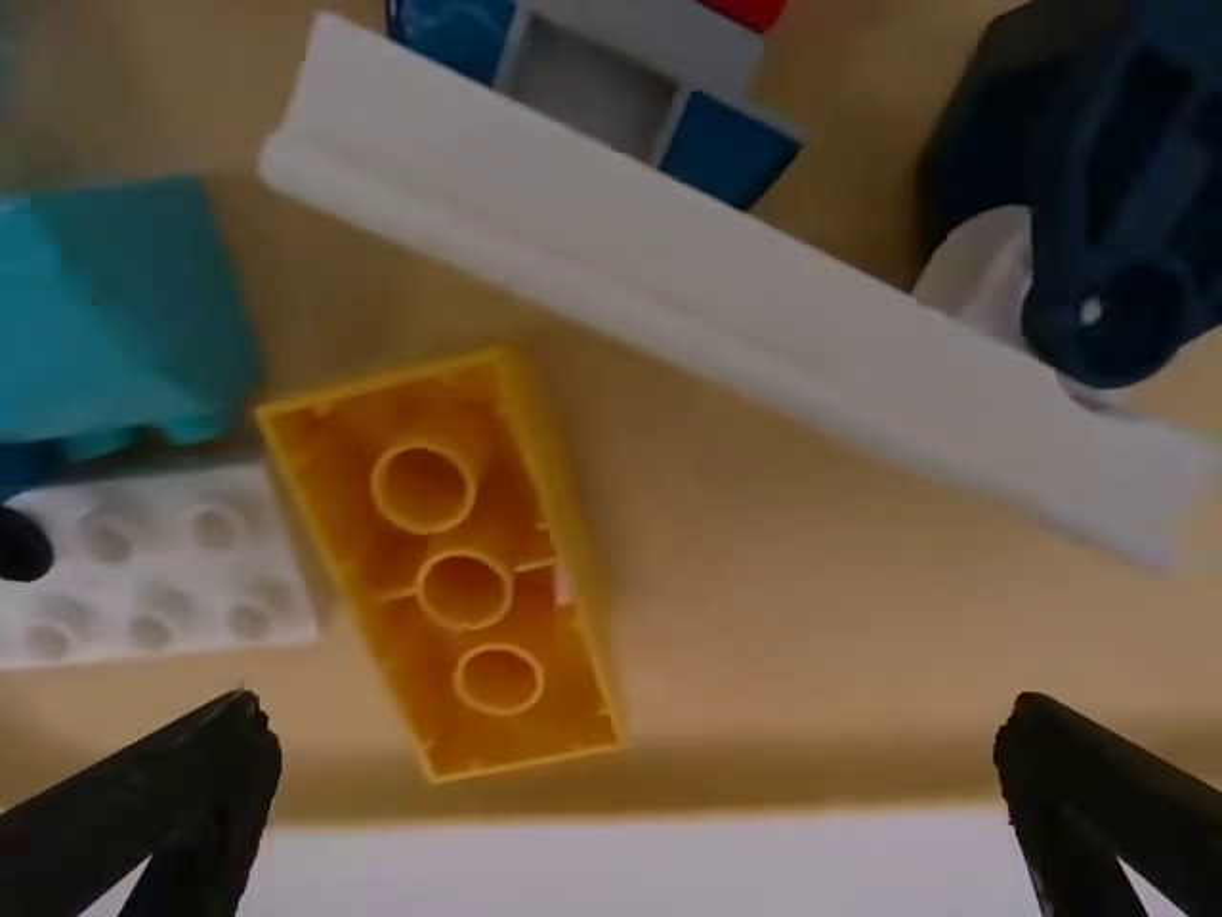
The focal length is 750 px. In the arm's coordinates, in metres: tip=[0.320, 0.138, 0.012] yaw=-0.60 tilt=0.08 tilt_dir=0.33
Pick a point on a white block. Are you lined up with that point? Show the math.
White block: at (163, 564)
Spot straight below the gripper: (619, 585)
Gap right in the image ≈ -0.074 m
Gap up in the image ≈ 0.009 m
Image right, in the arm's axes = (cos(yaw), sin(yaw)) = (cos(-0.60), sin(-0.60)) = (0.825, -0.565)
Image up, in the arm's axes = (-sin(yaw), cos(yaw)) = (0.565, 0.825)
Move = gap right × image right + gap up × image up = -0.074 × (0.825, -0.565) + 0.009 × (0.565, 0.825) = (-0.056, 0.049) m
Target = tip + move = (0.320, 0.138) + (-0.056, 0.049) = (0.264, 0.187) m
Distance to move = √((-0.056)² + 0.049²) = 0.074 m
Lined up (within 0.02 m)? 0.074 ≥ 0.02, so no
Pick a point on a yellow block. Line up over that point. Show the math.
Yellow block: at (455, 572)
Spot straight below the gripper: (619, 585)
Gap right in the image ≈ -0.025 m
Gap up in the image ≈ 0.011 m
Image right, in the arm's axes = (cos(yaw), sin(yaw)) = (cos(-0.60), sin(-0.60)) = (0.825, -0.565)
Image up, in the arm's axes = (-sin(yaw), cos(yaw)) = (0.565, 0.825)
Move = gap right × image right + gap up × image up = -0.025 × (0.825, -0.565) + 0.011 × (0.565, 0.825) = (-0.014, 0.023) m
Target = tip + move = (0.320, 0.138) + (-0.014, 0.023) = (0.306, 0.161) m
Distance to move = √((-0.014)² + 0.023²) = 0.027 m
Lined up before moving (within 0.02 m)? 0.027 ≥ 0.02, so no
